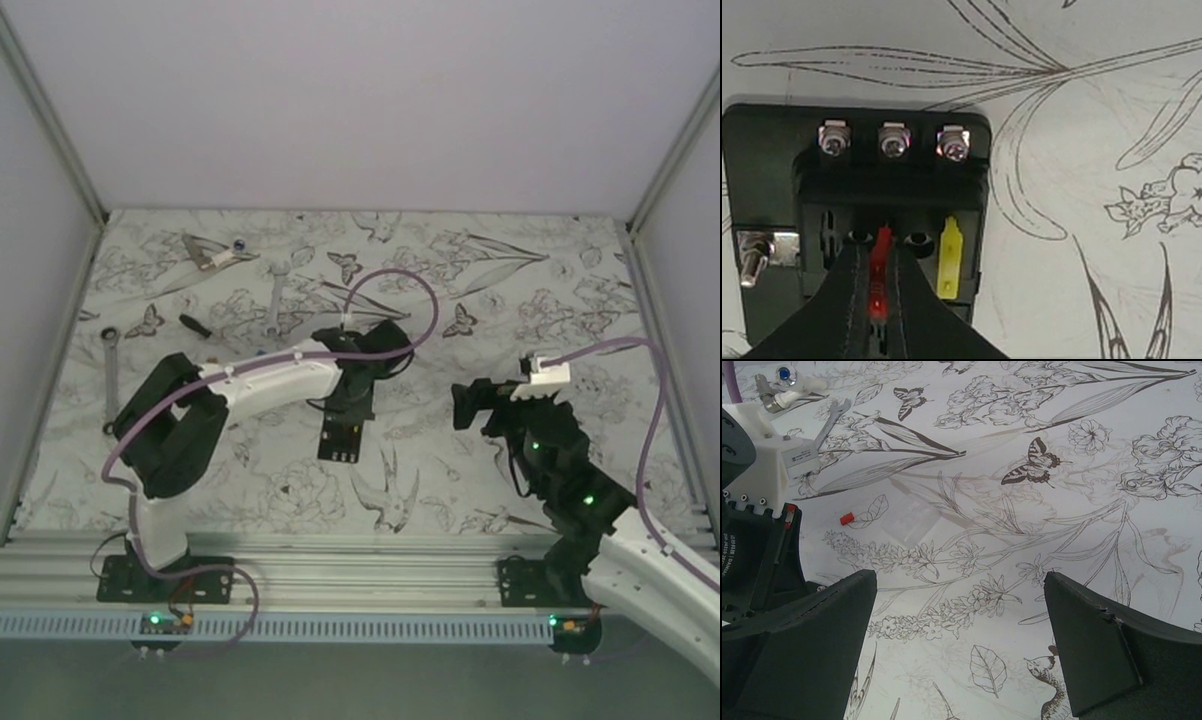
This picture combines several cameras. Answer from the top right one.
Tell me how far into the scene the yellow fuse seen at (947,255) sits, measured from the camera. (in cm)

Around 15.9 centimetres.

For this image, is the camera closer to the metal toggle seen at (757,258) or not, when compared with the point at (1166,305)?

Yes

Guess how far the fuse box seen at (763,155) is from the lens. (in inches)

Close to 6.3 inches.

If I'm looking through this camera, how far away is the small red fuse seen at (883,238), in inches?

Its depth is about 5.9 inches.

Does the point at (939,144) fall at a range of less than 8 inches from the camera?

Yes

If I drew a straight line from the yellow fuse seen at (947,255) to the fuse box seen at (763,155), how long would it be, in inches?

Approximately 2.2 inches.

